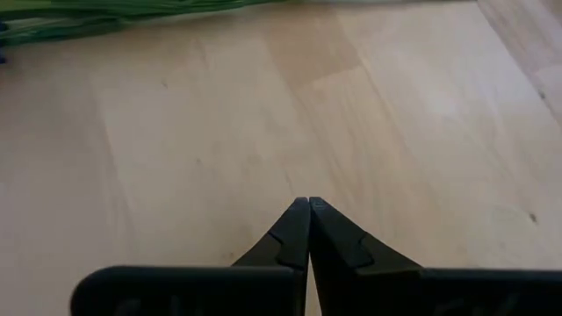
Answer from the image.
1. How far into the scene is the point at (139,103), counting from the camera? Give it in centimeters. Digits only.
14.5
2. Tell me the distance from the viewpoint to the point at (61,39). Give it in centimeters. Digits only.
15.0
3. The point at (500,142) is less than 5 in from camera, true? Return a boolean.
false
